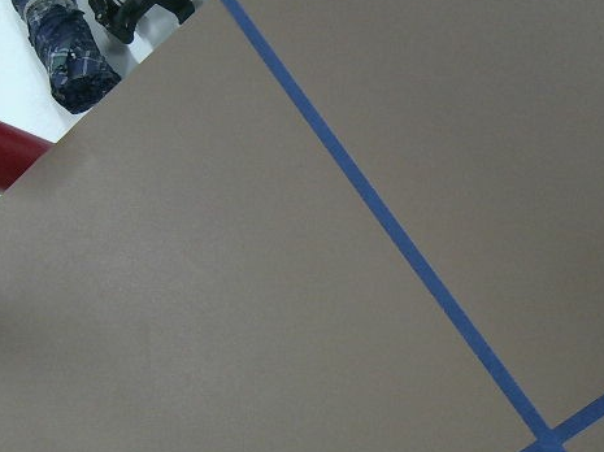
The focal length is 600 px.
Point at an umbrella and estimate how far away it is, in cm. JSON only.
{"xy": [82, 77], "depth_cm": 55.1}
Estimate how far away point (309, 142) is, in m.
0.426
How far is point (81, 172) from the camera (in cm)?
47.9
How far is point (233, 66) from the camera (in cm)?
44.9
